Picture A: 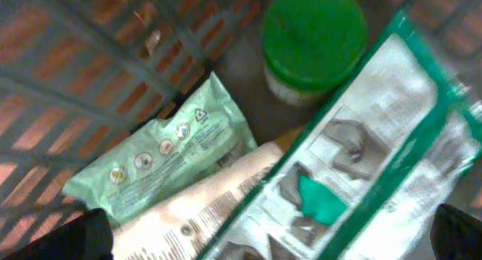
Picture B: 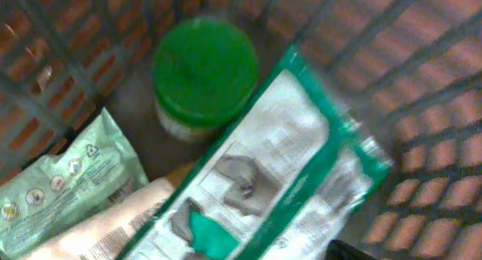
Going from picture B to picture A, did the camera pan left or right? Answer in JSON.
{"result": "left"}

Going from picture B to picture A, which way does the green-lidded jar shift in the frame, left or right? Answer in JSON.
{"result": "right"}

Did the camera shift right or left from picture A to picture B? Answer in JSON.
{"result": "right"}

